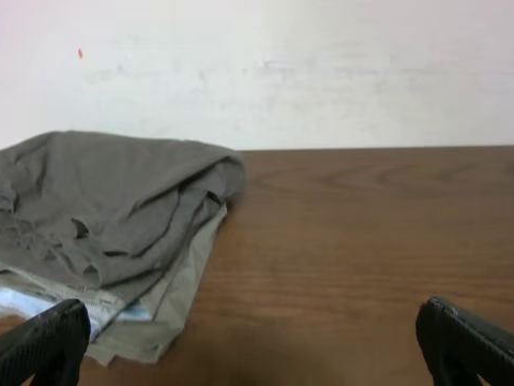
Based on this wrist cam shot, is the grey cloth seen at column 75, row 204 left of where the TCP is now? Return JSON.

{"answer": true}

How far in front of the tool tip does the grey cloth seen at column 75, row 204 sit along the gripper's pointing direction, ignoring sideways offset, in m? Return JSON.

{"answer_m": 0.282}

